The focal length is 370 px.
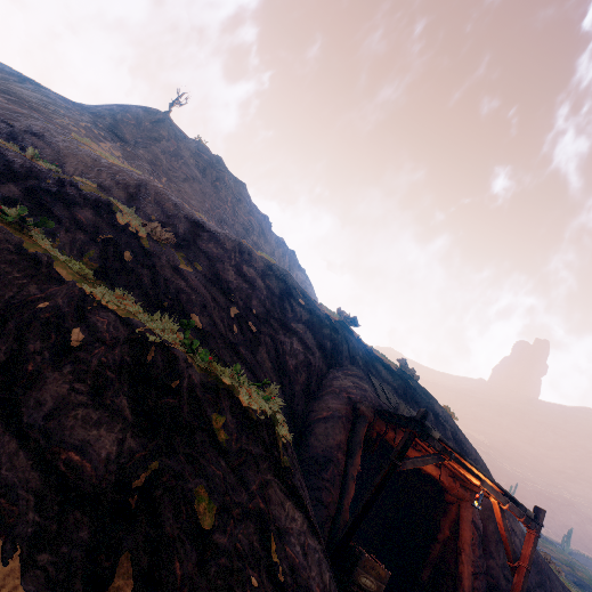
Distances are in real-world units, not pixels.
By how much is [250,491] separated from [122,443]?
180 centimetres

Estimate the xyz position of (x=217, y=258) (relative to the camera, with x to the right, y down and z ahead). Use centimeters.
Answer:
(-309, -150, 1397)

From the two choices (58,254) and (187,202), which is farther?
(187,202)

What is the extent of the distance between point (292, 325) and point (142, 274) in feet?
19.3

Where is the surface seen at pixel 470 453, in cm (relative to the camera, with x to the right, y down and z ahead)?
(724, 651, 1630)

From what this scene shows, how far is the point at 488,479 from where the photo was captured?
11.1 metres

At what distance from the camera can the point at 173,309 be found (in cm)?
921

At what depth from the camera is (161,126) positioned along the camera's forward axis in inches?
1373

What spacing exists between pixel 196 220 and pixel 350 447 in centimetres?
1073

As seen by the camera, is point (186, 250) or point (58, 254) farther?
point (186, 250)

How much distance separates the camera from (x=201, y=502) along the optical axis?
4421mm

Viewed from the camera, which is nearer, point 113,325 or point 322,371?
point 113,325

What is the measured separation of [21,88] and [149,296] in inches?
934

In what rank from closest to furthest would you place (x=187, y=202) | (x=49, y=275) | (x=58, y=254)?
(x=49, y=275) → (x=58, y=254) → (x=187, y=202)

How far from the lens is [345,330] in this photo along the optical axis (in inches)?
659

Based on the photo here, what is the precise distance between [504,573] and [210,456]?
13403 millimetres

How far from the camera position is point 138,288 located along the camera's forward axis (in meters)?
8.87

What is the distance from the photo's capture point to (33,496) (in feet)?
11.8

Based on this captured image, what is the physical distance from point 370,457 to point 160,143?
3175 centimetres

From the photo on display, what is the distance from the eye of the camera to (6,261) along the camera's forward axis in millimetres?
5500

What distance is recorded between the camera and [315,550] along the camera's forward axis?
5.22m

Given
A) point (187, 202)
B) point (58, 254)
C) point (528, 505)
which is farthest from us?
point (528, 505)

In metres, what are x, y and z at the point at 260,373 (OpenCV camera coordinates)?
(-0.99, 2.07, 10.02)
